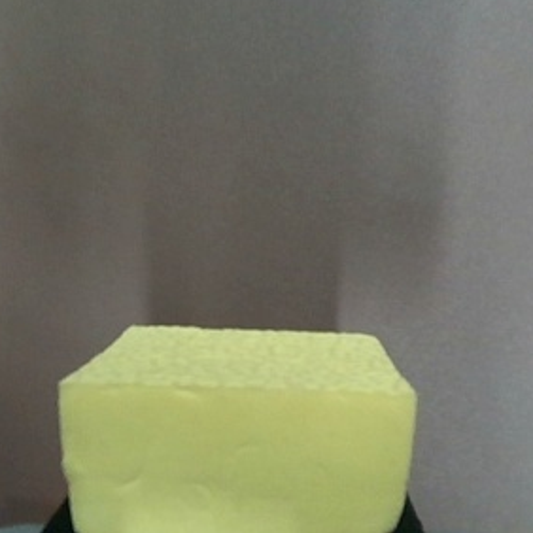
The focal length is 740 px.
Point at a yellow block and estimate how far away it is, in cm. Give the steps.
Location: (237, 460)
Edges: (72, 506), (401, 506)
Apparent size = 401 - 72 = 329 px
Physical size ≈ 5.6 cm
Depth = focal length * physical size / apparent size = 740 * 5.6 / 329 = 12.6 cm
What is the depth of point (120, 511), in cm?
12.3
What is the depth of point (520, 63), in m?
0.231
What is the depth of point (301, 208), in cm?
24.0
